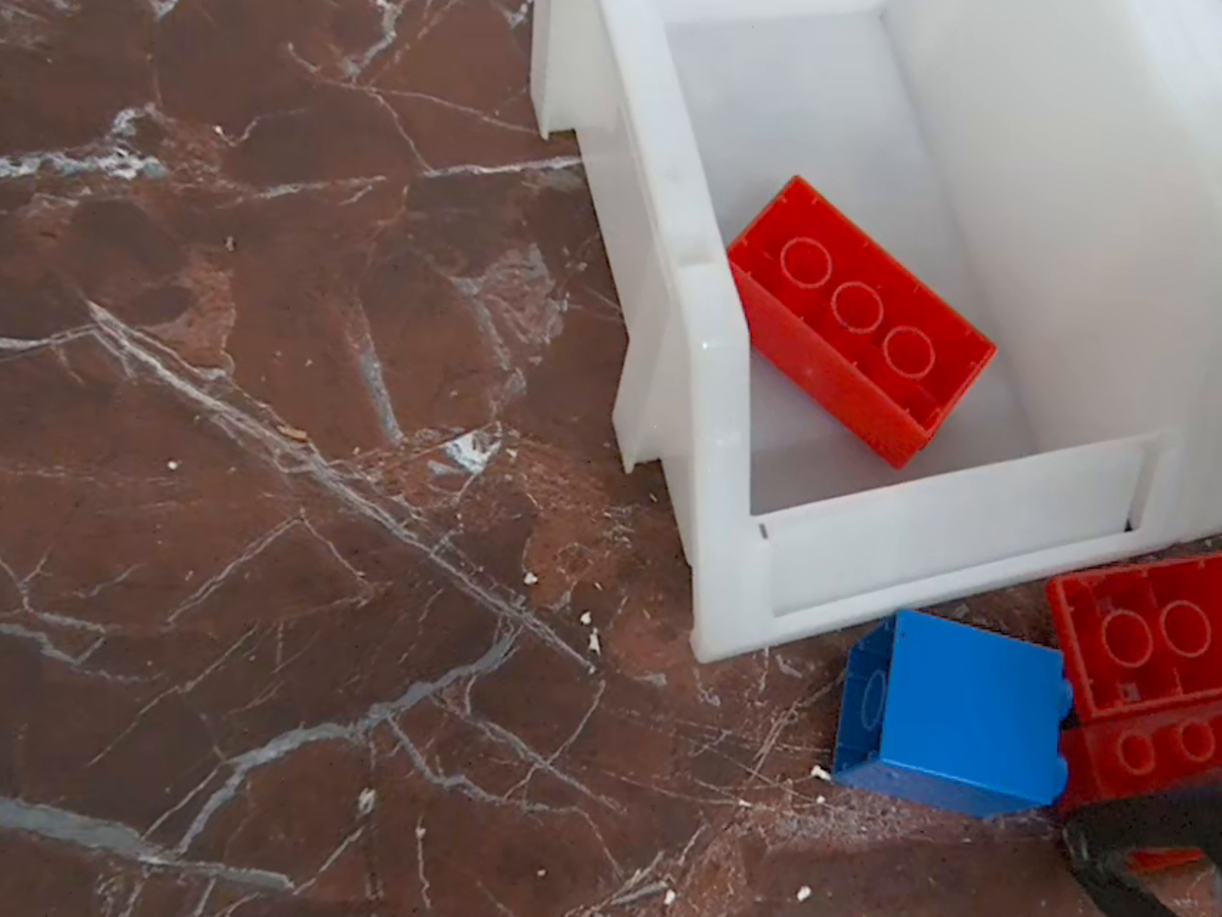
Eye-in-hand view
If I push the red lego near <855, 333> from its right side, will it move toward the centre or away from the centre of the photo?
toward the centre
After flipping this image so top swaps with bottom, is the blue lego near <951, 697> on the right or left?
right
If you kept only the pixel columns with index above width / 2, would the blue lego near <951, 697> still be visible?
yes
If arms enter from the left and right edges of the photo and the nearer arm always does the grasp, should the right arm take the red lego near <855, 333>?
yes
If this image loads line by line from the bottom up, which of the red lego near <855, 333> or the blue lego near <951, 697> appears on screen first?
the blue lego
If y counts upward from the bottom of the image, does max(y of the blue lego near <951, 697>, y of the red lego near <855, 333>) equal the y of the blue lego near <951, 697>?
no
